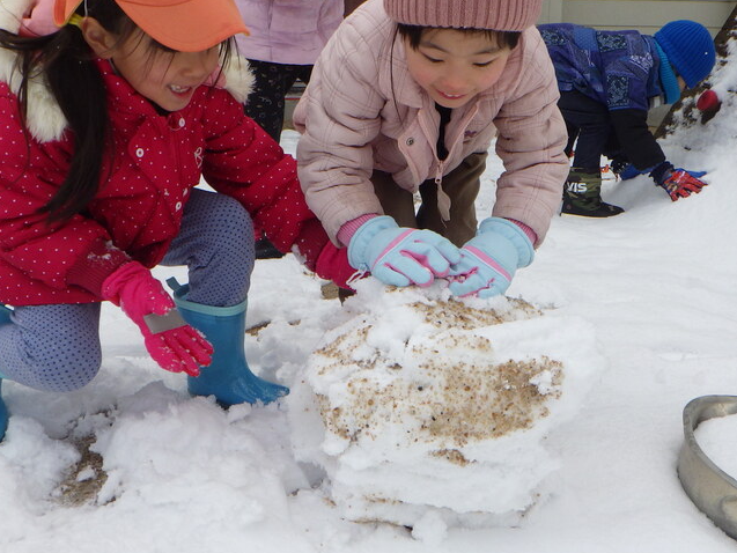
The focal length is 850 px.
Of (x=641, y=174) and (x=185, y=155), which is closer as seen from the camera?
(x=185, y=155)

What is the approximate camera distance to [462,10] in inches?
55.4

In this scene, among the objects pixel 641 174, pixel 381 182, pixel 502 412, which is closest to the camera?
pixel 502 412

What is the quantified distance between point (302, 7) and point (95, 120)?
158cm

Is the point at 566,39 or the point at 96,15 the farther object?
the point at 566,39

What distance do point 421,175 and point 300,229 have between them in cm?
28

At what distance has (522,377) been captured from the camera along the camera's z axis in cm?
125

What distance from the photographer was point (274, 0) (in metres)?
2.80

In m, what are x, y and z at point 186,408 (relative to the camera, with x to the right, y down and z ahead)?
(-0.33, 0.24, 1.59)

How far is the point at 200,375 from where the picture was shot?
168 centimetres

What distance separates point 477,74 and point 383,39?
0.23 meters

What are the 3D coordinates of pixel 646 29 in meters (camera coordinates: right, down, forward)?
(2.09, -1.86, 6.32)

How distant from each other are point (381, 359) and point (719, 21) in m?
6.12

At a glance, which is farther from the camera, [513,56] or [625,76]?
[625,76]

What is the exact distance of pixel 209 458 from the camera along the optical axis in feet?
4.76

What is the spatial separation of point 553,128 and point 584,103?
1.88m

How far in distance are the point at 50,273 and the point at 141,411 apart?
0.35 meters

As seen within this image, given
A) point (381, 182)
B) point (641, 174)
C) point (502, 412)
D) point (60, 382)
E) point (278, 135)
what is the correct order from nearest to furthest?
point (502, 412) < point (60, 382) < point (381, 182) < point (278, 135) < point (641, 174)

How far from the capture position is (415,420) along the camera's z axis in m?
1.23

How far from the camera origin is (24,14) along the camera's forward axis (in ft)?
4.60

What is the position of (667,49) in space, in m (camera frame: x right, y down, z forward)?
(1.20, -0.92, 3.38)

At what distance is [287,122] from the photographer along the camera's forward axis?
580 centimetres

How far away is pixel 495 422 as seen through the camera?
1.22 meters
